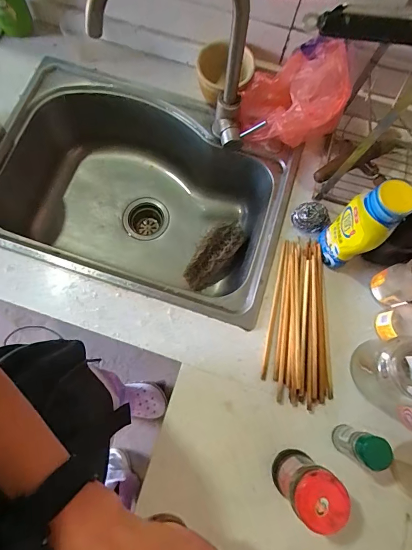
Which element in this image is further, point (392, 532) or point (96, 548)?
point (392, 532)

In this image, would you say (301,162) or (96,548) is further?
(301,162)

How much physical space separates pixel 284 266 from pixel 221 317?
147 millimetres

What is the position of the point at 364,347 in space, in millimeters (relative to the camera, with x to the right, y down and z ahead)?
(264, 119, 623)

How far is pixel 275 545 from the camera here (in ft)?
1.871

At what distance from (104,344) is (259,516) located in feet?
2.873

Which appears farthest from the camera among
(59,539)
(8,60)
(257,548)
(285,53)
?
(8,60)

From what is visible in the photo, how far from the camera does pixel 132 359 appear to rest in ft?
4.398

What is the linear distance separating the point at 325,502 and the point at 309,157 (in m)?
0.567

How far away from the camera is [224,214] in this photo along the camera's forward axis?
87.7 cm

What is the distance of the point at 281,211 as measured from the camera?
2.278ft

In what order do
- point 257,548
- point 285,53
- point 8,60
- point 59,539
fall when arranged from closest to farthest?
point 59,539, point 257,548, point 285,53, point 8,60

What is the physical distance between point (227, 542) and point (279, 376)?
25.3 cm

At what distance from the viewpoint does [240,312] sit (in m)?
0.648

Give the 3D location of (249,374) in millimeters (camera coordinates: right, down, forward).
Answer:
(72, 165, 619)

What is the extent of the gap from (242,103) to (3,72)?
0.559 metres

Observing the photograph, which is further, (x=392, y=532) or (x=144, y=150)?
(x=144, y=150)

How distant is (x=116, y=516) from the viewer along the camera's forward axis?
0.977 feet

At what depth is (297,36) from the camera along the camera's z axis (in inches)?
24.88

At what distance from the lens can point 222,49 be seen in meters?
0.668

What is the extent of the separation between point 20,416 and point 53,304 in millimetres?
345

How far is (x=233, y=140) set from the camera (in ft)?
2.164

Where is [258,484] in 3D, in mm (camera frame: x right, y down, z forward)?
(81, 322, 586)
